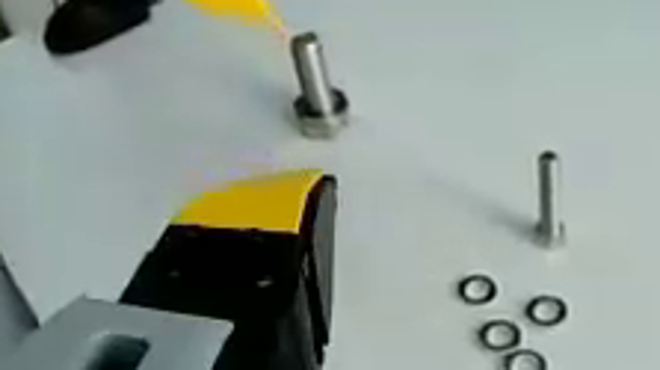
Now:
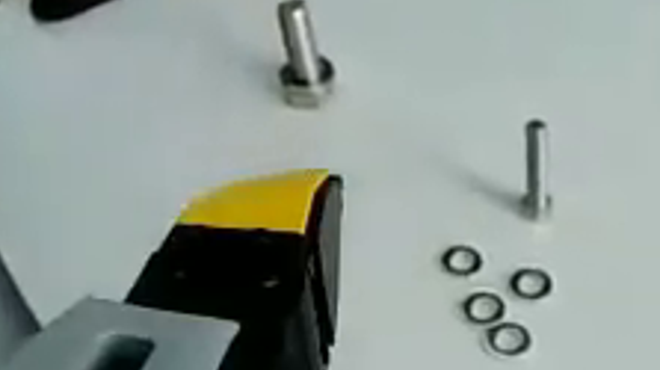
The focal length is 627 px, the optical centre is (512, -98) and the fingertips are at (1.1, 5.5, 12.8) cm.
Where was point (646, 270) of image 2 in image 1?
[659, 294]
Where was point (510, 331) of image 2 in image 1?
[526, 358]
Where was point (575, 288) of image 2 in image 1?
[590, 314]
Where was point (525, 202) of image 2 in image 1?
[539, 230]
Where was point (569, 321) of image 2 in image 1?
[584, 346]
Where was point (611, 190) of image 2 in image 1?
[624, 217]
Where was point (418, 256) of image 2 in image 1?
[434, 284]
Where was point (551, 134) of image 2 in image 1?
[564, 165]
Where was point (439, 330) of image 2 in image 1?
[455, 356]
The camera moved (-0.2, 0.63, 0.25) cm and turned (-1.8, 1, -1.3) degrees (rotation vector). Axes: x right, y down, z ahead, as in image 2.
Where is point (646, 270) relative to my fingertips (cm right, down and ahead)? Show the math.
In image 1: (659, 294)
Lens distortion: too large to triangulate
Estimated depth ~ 25.3 cm
Right of the camera ~ 6.3 cm
Down from the camera ~ 17.3 cm
From the fingertips = (right, down, depth) - fingertips = (6.3, 17.3, 25.3) - (1.1, 5.5, 12.8) = (5.2, 11.8, 12.5) cm
Would the fingertips close on that exact spot? no
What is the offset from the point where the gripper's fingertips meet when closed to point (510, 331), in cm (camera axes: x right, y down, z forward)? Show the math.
In image 1: (526, 358)
Lens distortion: too large to triangulate
Estimated depth ~ 22.5 cm
Right of the camera ~ -0.1 cm
Down from the camera ~ 18.6 cm
From the fingertips = (right, down, depth) - fingertips = (-0.1, 18.6, 22.5) - (1.1, 5.5, 12.8) = (-1.2, 13.1, 9.7) cm
Would the fingertips close on that exact spot? no
